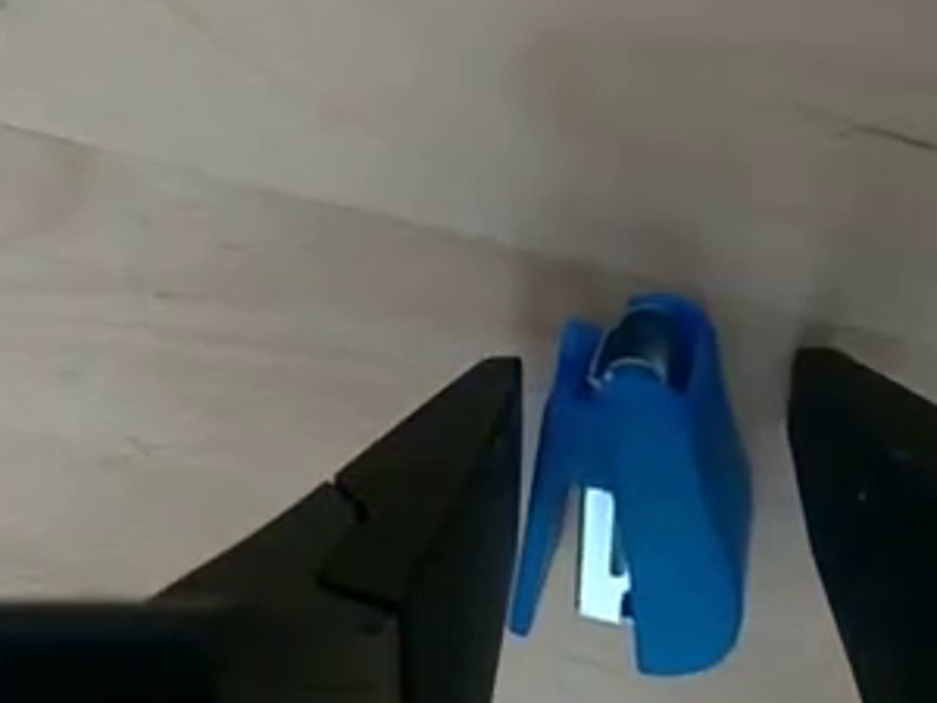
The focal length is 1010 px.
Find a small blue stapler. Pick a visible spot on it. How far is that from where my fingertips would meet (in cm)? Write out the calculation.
Where the fingertips would meet: at (655, 390), depth ≈ 10.9 cm
Small blue stapler: at (635, 488), depth ≈ 9.7 cm
Ahead = object depth - fingertip depth = 9.7 - 10.9 = -1.2 cm
Right of the fingertips ≈ -0.3 cm
Down from the fingertips ≈ 0.7 cm
Distance = √(ahead² + right² + down²) = √((-1.2)² + (-0.3)² + 0.7²) = 1.4 cm
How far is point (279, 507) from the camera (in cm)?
13.2
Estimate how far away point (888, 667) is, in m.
0.082
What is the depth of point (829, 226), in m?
0.098
